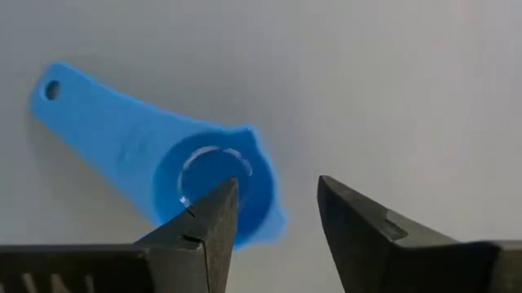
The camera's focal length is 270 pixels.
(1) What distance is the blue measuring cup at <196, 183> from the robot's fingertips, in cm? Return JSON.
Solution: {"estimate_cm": 6.0}
